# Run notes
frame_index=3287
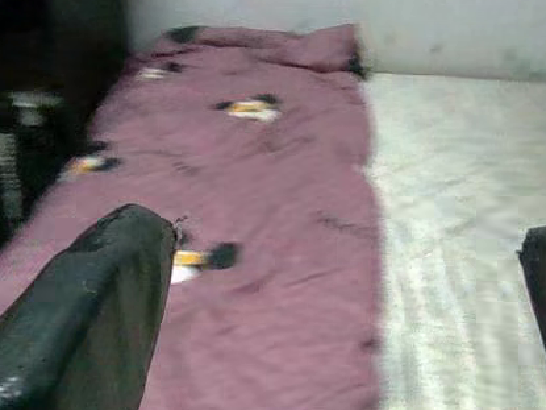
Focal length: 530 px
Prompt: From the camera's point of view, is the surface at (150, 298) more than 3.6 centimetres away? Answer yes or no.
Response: Yes

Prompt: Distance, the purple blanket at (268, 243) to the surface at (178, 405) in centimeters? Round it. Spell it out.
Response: Twenty-five centimetres

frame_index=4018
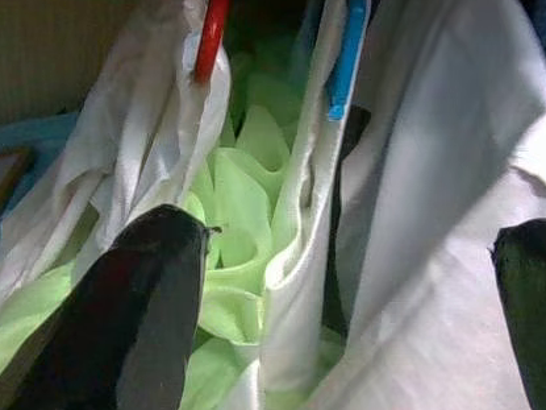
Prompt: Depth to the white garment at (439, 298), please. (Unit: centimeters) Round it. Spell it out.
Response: Eighteen centimetres

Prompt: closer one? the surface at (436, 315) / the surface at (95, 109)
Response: The surface at (436, 315)

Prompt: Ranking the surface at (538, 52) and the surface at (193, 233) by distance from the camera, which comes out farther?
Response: The surface at (538, 52)

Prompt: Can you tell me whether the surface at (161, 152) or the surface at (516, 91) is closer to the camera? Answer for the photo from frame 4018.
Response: The surface at (516, 91)

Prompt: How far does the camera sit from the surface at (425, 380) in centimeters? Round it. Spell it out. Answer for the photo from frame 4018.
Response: Eighteen centimetres

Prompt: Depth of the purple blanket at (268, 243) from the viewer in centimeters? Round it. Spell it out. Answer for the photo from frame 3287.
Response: Sixty-nine centimetres

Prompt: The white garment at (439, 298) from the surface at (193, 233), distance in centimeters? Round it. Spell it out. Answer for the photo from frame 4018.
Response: Eleven centimetres

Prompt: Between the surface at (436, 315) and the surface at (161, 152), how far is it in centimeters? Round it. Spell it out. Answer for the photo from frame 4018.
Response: Fourteen centimetres

